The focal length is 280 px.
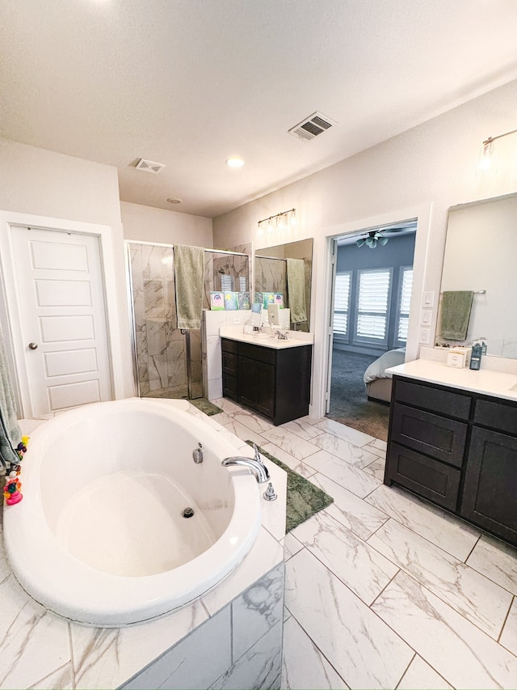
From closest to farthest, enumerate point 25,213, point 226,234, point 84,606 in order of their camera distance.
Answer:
point 84,606 < point 25,213 < point 226,234

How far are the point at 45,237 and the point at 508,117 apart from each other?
3607 mm

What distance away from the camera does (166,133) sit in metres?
2.18

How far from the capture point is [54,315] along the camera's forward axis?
2674mm

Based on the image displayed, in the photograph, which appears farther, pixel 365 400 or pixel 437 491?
pixel 365 400

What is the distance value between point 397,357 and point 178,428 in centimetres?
263

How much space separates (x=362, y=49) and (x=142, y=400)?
261 cm

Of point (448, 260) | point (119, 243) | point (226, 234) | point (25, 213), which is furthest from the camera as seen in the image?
point (226, 234)

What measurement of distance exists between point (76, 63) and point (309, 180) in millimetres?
2049

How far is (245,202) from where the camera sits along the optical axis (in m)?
3.75

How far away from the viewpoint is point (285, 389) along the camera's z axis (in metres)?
2.88

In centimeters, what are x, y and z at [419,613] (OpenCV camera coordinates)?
(70, 116, 120)

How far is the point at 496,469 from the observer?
57.2 inches

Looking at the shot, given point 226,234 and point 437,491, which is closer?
point 437,491

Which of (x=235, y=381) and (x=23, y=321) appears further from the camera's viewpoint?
(x=235, y=381)

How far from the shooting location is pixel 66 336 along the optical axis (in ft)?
9.05

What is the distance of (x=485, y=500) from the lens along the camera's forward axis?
1503mm

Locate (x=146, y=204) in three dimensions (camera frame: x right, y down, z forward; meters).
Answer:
(-1.56, -1.96, 3.87)

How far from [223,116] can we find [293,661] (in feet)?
9.88

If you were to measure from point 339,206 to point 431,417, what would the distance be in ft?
6.64

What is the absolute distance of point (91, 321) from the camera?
2.88m

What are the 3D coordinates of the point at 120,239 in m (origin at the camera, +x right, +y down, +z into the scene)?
(-1.42, -1.08, 2.84)

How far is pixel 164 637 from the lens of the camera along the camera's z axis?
717 mm
